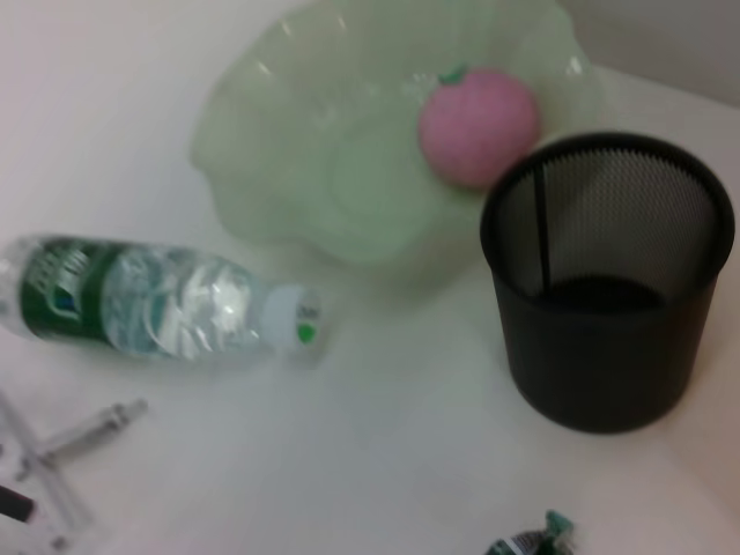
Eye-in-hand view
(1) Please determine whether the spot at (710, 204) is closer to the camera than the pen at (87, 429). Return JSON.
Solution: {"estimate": true}
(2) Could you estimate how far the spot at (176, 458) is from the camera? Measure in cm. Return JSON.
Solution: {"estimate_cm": 35.1}
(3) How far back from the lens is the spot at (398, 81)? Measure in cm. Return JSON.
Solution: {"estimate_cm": 45.5}
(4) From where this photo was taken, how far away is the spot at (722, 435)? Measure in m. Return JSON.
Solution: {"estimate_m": 0.295}
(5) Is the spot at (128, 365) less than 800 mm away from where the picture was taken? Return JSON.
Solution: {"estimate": true}
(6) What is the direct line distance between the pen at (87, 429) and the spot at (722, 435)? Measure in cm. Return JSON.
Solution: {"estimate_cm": 30.2}
